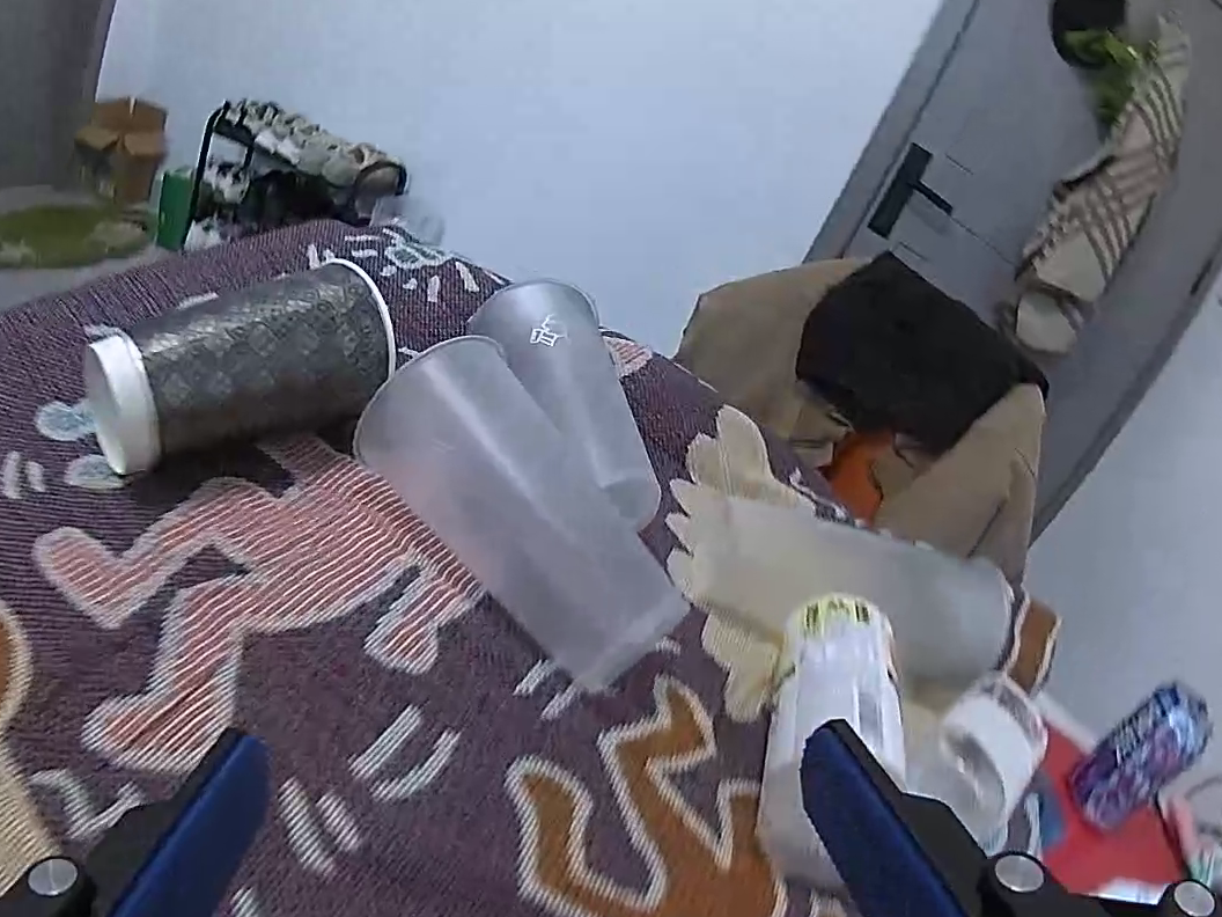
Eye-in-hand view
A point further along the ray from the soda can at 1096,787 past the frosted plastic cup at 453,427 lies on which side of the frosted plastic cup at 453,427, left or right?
Left.

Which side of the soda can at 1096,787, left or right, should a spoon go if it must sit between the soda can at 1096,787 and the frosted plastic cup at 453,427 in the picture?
Left.

